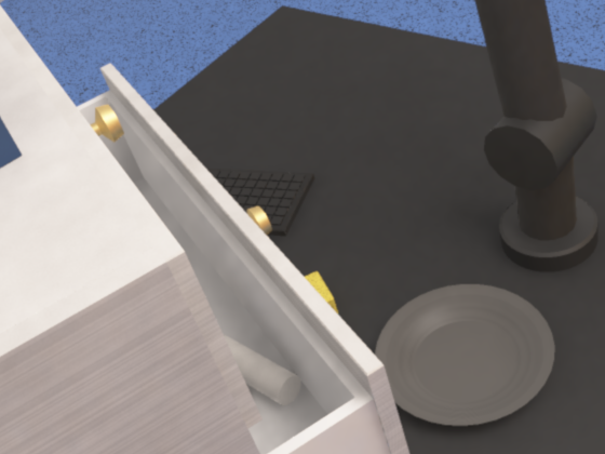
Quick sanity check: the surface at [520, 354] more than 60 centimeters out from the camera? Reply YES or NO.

YES.

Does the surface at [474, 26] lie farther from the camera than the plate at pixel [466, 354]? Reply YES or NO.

YES.

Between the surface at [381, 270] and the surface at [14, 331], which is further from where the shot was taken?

The surface at [381, 270].

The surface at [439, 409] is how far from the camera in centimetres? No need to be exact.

~101 centimeters.

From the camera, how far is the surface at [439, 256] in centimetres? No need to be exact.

~120 centimeters.

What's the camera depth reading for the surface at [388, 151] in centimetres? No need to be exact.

~139 centimeters.

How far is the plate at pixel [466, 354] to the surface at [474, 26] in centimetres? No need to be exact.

~198 centimeters.

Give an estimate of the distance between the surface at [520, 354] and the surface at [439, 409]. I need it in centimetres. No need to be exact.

~12 centimeters.

